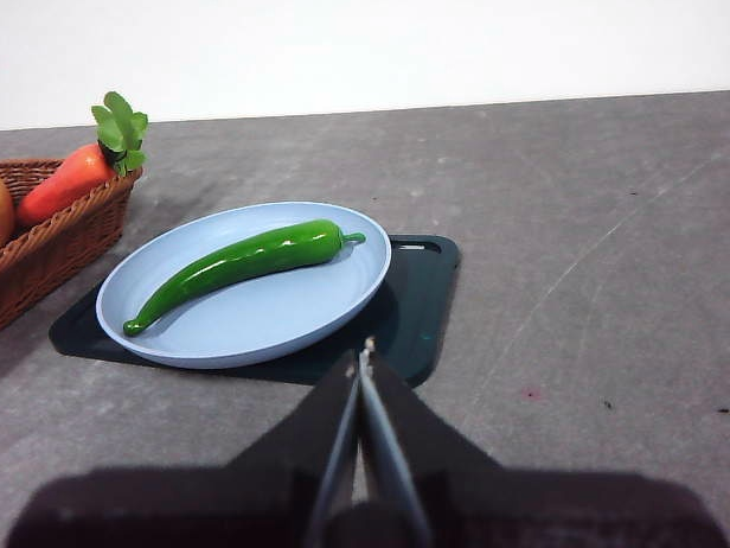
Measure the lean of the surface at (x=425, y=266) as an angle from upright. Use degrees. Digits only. 88
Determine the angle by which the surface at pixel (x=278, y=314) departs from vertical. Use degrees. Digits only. 89
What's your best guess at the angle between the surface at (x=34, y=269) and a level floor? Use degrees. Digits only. 63
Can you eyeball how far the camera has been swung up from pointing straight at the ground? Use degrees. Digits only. 57
